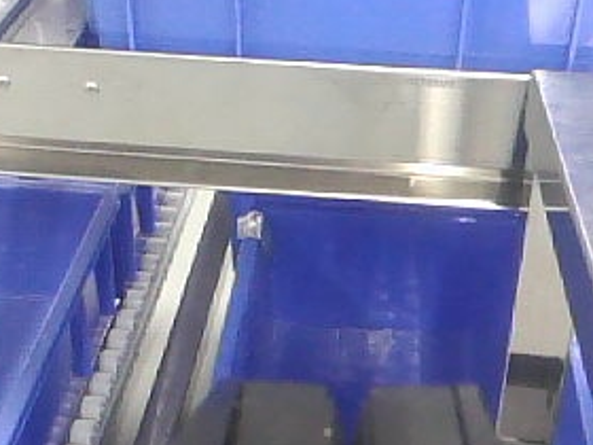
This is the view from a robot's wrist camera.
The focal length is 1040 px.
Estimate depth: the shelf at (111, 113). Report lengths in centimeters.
Its depth is about 65 centimeters.
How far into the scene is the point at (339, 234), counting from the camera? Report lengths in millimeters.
That's 1197 millimeters.
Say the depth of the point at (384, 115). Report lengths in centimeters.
Its depth is about 63 centimeters.
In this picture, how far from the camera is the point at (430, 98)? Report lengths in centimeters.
About 62 centimeters from the camera.
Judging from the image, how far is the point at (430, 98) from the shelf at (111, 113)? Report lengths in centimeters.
Around 20 centimeters, point to point.
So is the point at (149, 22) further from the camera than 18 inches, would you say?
Yep.
